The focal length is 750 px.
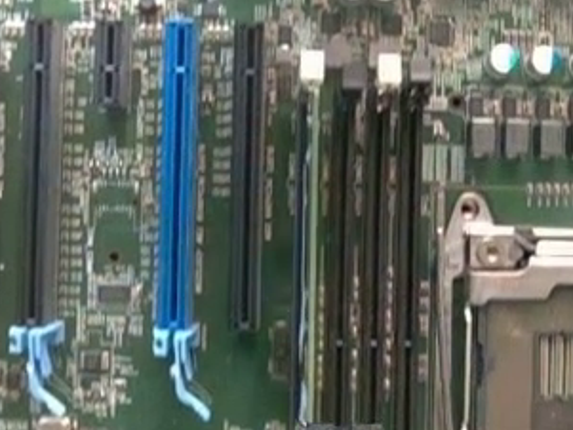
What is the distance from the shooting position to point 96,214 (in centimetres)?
23.0

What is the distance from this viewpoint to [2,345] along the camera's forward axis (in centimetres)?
23.1

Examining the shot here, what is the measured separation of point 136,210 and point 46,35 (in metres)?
0.06

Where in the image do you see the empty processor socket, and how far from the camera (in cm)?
[564, 360], 22.9 cm

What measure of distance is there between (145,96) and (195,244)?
48mm

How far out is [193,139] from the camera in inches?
8.76

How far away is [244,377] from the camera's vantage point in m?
0.23

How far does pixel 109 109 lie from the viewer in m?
0.23

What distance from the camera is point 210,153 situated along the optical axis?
0.23 metres

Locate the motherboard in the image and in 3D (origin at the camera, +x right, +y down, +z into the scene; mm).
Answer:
(271,84), at (-5, -40, 228)

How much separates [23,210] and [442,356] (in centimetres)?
13.4

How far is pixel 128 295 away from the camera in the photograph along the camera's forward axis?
22.9 centimetres

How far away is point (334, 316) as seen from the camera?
0.748 ft

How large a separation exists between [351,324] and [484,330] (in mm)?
40

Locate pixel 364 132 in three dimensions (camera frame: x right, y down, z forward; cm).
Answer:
(2.4, -2.5, 22.7)

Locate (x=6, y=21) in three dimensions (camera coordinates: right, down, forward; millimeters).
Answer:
(-85, -59, 227)
